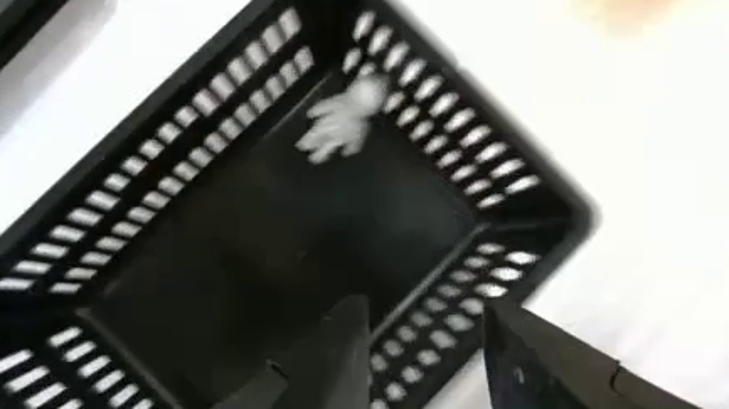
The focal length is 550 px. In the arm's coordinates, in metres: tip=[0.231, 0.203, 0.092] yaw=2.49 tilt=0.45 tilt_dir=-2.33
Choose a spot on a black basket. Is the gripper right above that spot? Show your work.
Black basket: at (174, 263)
Spot straight below the gripper: (395, 303)
Gap right in the image ≈ -0.079 m
Gap up in the image ≈ 0.015 m
Image right, in the arm's axes = (cos(yaw), sin(yaw)) = (cos(2.49), sin(2.49)) = (-0.795, 0.606)
Image up, in the arm's axes = (-sin(yaw), cos(yaw)) = (-0.606, -0.795)
Move = gap right · image right + gap up · image up = -0.079 · (-0.795, 0.606) + 0.015 · (-0.606, -0.795) = (0.054, -0.060) m
Target = tip + move = (0.231, 0.203) + (0.054, -0.060) = (0.285, 0.143) m
Distance to move = √(0.054² + (-0.060)²) = 0.081 m
Lined up (within 0.02 m)? 0.081 ≥ 0.02, so no
